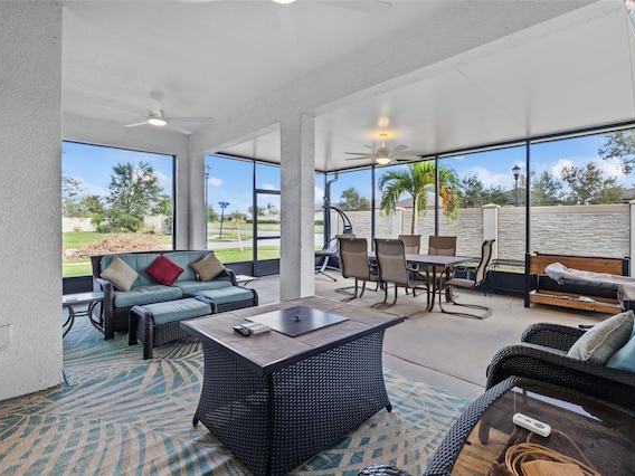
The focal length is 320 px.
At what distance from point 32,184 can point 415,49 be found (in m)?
3.17

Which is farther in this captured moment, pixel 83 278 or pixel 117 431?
pixel 83 278

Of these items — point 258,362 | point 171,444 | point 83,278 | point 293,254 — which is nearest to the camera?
point 258,362

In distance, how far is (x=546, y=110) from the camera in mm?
4286

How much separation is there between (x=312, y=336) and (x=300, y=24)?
2.54m

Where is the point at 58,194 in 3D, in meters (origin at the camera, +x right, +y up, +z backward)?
(-2.02, 0.34, -2.59)

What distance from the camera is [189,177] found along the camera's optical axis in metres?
6.39

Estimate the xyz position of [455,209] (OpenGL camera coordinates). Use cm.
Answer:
(297, 61, -688)

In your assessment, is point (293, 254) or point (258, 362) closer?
point (258, 362)

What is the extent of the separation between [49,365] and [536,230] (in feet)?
22.7

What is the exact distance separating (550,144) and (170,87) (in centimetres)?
607

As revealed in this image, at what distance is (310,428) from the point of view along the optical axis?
1.72 meters

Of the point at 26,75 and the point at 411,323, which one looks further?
the point at 411,323

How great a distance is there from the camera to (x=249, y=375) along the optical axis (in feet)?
5.49

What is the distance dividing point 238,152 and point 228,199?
1065 millimetres

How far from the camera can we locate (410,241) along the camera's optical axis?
22.1 feet

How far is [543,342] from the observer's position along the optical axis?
79.6 inches

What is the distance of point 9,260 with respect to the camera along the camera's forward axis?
237cm

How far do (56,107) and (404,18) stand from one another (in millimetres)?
2836

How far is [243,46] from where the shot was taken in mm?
3144

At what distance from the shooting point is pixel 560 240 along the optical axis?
5.59 metres

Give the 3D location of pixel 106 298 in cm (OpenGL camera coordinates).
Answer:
(-227, -66, -356)

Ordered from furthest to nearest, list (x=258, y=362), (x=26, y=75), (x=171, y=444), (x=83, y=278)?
(x=83, y=278)
(x=26, y=75)
(x=171, y=444)
(x=258, y=362)
